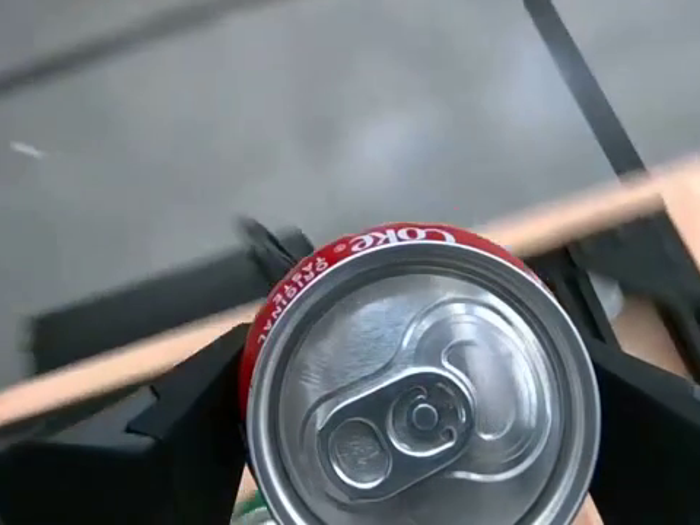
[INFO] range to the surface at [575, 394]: 7.7 centimetres
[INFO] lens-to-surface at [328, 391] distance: 7.8 centimetres
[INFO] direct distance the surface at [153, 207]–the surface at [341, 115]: 45.8 centimetres
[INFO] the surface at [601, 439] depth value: 7.9 centimetres
